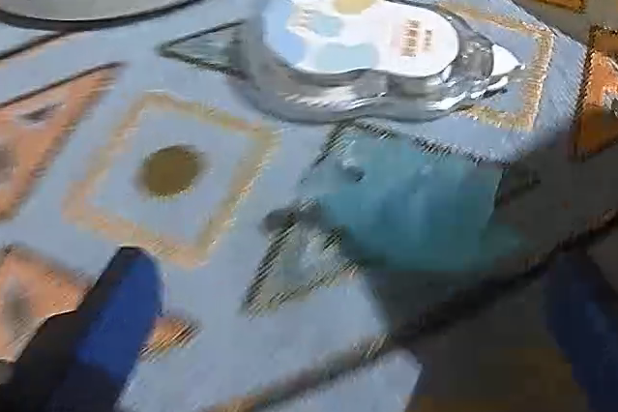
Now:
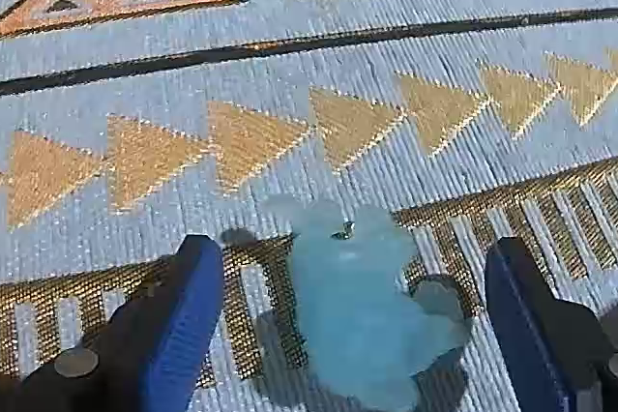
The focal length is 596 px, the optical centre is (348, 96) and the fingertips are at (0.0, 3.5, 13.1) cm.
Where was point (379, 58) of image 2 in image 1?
[382, 387]
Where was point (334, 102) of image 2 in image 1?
out of view
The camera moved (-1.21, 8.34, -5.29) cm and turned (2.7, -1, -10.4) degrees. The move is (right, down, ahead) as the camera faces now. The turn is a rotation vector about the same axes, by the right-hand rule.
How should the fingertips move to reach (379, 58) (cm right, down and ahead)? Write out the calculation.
Same point in image 1: (382, 387)
Lens distortion: noticeable, but triangulation still works here
With the camera's turn undone = (382, 387) rotated by (-2.7, 1, 10.4) degrees = (336, 425)
Shift in y = 425 - 58 = 367 px
Pixels from centre = 425 - 96 = 329 px
Depth = (focal length * move down - pixels from centre * move ahead) / shift = (596 * 8.34 - 329 * (-5.29)) / 367 = (4970.64 - (-1740.41)) / 367 = 6711.05 / 367 = 18.3 cm
Right of the camera = (x - centre x) * depth / focal length = (379 - 348) * 18.3 / 596 = 1.0 cm
Down from the camera = (y - centre y) * depth / focal length = (58 - 96) * 18.3 / 596 = -1.2 cm
Offset = (right, down, depth) - fingertips = (1.0, -1.2, 18.3) - (0.0, 3.5, 13.1) = (1.0, -4.7, 5.2) cm
Would the fingertips close on that exact spot? no
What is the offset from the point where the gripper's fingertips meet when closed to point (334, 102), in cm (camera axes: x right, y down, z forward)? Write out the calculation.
Same point in image 1: out of view, so can't triangulate
Depth: about 16.0 cm
Right of the camera = (x - centre x) * depth / focal length = (334 - 348) * 16.0 / 596 = -0.4 cm
Down from the camera = (y - centre y) * depth / focal length = (102 - 96) * 16.0 / 596 = 0.2 cm
Offset = (right, down, depth) - fingertips = (-0.4, 0.2, 16.0) - (0.0, 3.5, 13.1) = (-0.4, -3.3, 2.9) cm
Would the fingertips close on that exact spot? no
